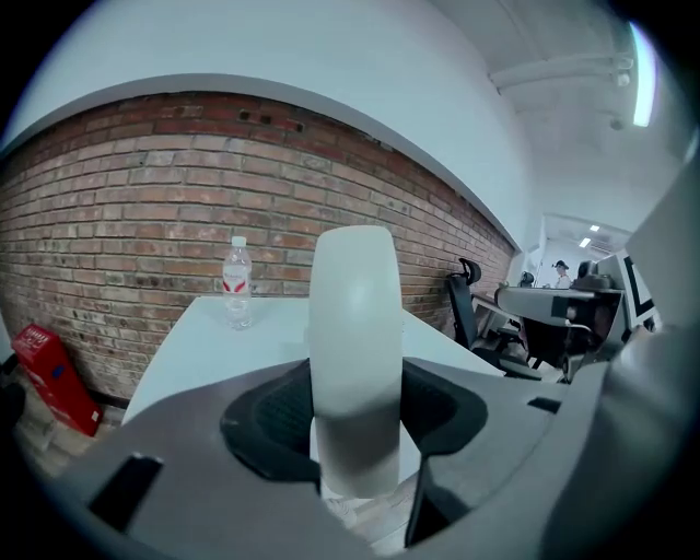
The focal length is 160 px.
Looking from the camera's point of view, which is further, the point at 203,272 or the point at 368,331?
the point at 203,272

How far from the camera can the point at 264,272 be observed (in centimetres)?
54.8

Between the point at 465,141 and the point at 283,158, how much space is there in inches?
36.43

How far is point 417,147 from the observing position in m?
0.524

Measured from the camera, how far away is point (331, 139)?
0.505 m

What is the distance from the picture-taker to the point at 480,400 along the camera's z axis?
37 mm

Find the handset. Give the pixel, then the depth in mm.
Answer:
(351,350), 71 mm

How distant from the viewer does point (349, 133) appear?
52.2cm

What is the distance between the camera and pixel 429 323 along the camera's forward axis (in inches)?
46.06

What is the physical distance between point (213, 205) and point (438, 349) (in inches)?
32.91

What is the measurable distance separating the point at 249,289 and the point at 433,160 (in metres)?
0.842

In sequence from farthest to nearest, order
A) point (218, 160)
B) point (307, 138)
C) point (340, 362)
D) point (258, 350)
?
1. point (307, 138)
2. point (218, 160)
3. point (258, 350)
4. point (340, 362)

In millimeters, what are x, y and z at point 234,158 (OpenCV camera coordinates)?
(-376, -390, 390)

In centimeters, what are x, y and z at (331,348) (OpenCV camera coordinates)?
(-0.9, 3.2, 7.3)

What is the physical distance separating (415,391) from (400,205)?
810 millimetres

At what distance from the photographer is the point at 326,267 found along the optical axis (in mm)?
87

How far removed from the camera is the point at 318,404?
2.81 inches

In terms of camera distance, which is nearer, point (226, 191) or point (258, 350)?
point (258, 350)
